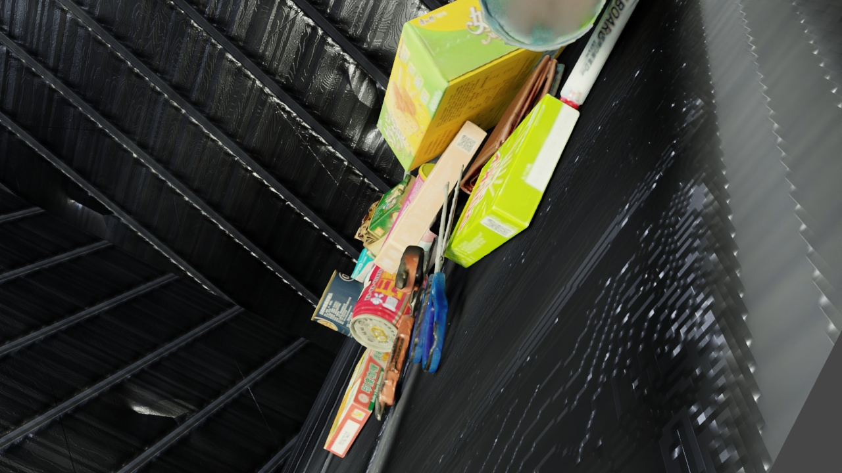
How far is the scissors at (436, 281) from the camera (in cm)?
46.2
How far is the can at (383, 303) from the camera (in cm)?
67.5
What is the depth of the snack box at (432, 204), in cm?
61.5
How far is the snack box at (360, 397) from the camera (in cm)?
70.7
